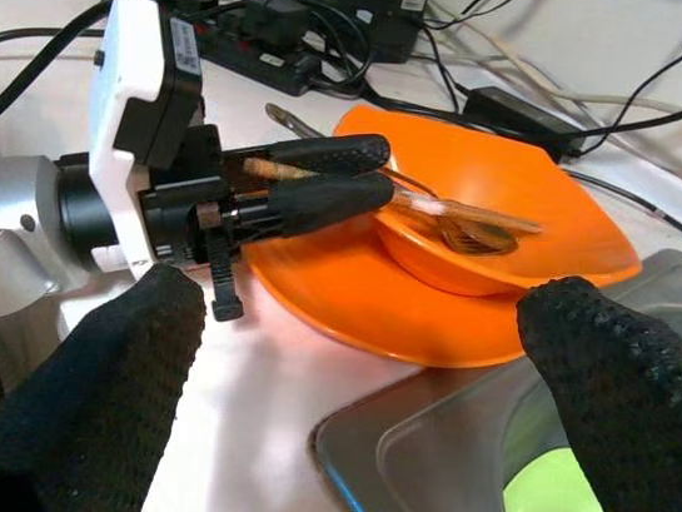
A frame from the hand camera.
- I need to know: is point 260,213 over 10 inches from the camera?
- Nope
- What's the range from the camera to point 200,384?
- 9.0 inches
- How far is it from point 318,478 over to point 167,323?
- 6.0 inches
